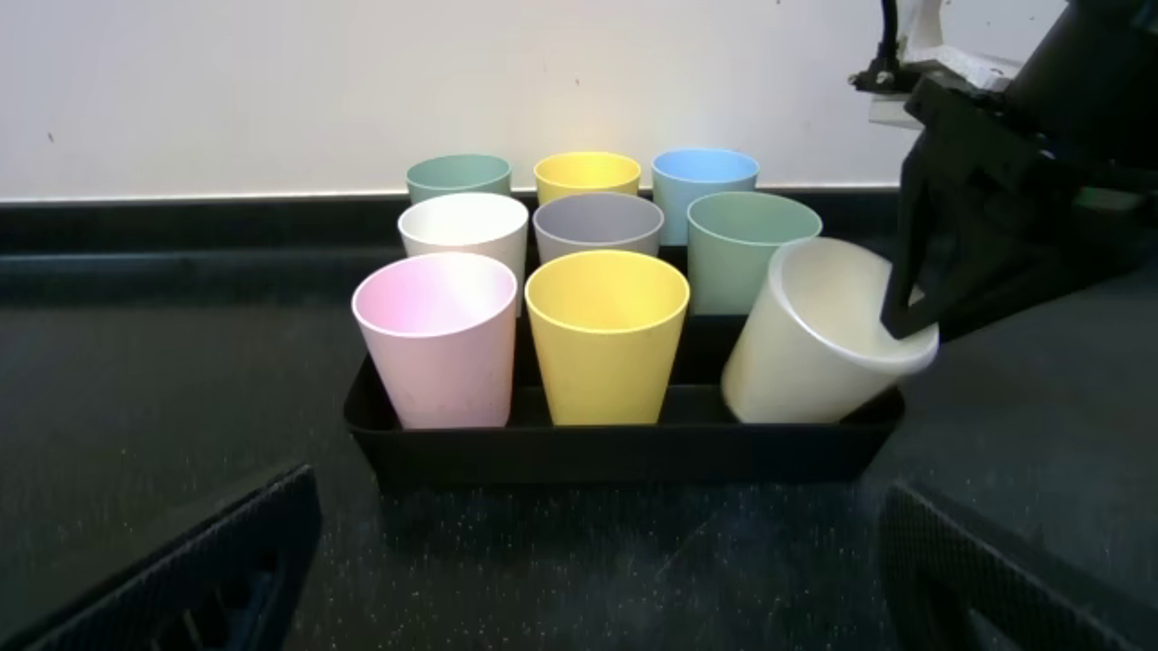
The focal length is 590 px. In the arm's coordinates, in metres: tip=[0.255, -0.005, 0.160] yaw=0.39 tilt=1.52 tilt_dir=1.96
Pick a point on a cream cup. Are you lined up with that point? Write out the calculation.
Cream cup: at (818, 342)
Spot straight below the gripper: below the image
Error right in the image ≈ 0.096 m
Error up in the image ≈ 0.149 m
Image right, in the arm's axes = (cos(yaw), sin(yaw)) = (cos(0.39), sin(0.39)) = (0.925, 0.380)
Image up, in the arm's axes = (-sin(yaw), cos(yaw)) = (-0.380, 0.925)
Move = error right × image right + error up × image up = 0.096 × (0.925, 0.380) + 0.149 × (-0.380, 0.925) = (0.032, 0.174) m
New position = tip + move = (0.255, -0.005) + (0.032, 0.174) = (0.287, 0.169) m
Distance to move = √(0.032² + 0.174²) = 0.177 m
Lined up (within 0.02 m)? 0.177 ≥ 0.02, so no
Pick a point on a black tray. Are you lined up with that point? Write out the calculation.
Black tray: at (616, 449)
Spot straight below the gripper: below the image
Error right in the image ≈ 0.013 m
Error up in the image ≈ 0.145 m
Image right, in the arm's axes = (cos(yaw), sin(yaw)) = (cos(0.39), sin(0.39)) = (0.925, 0.380)
Image up, in the arm's axes = (-sin(yaw), cos(yaw)) = (-0.380, 0.925)
Move = error right × image right + error up × image up = 0.013 × (0.925, 0.380) + 0.145 × (-0.380, 0.925) = (-0.043, 0.139) m
New position = tip + move = (0.255, -0.005) + (-0.043, 0.139) = (0.212, 0.134) m
Distance to move = √((-0.043)² + 0.139²) = 0.145 m
Lined up (within 0.02 m)? 0.145 ≥ 0.02, so no
